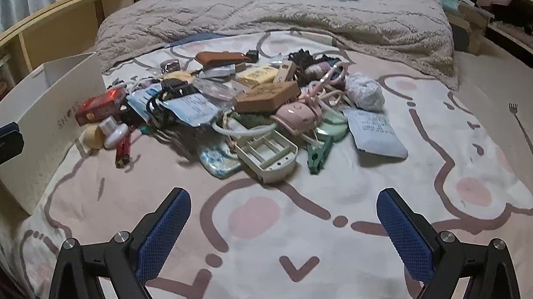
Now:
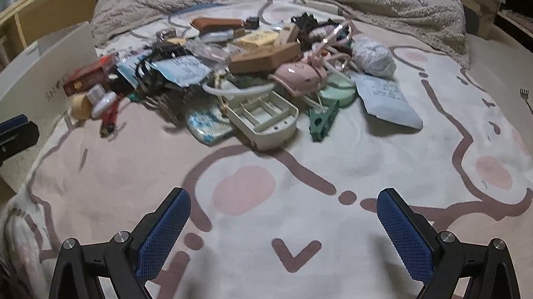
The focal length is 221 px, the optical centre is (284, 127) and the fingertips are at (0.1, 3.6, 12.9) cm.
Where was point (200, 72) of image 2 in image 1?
[208, 111]
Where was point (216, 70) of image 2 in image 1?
[223, 110]
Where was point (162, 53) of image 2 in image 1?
[172, 92]
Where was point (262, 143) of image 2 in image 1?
[267, 177]
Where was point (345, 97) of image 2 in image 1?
[338, 133]
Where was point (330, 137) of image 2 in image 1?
[325, 170]
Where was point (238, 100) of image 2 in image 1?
[245, 138]
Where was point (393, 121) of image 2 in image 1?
[380, 153]
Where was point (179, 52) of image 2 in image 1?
[187, 90]
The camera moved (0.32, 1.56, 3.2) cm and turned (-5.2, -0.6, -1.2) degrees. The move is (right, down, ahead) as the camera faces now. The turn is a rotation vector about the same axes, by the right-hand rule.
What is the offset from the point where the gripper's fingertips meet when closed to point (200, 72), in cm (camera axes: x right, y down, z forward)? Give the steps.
Same point in image 1: (208, 111)
Lens distortion: too large to triangulate
Depth by eye ≈ 22.3 cm
Right of the camera ≈ -9.2 cm
Down from the camera ≈ -6.0 cm
From the fingertips = (right, down, depth) − fingertips = (-9.2, -6.0, 22.3) − (0.1, 3.6, 12.9) = (-9.3, -9.6, 9.4) cm
Between the fingers? no
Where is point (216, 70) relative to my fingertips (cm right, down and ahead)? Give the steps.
Same point in image 1: (223, 110)
Lens distortion: too large to triangulate
Depth by eye ≈ 23.1 cm
Right of the camera ≈ -7.6 cm
Down from the camera ≈ -6.4 cm
From the fingertips = (right, down, depth) − fingertips = (-7.6, -6.4, 23.1) − (0.1, 3.6, 12.9) = (-7.7, -10.0, 10.2) cm
Between the fingers? no
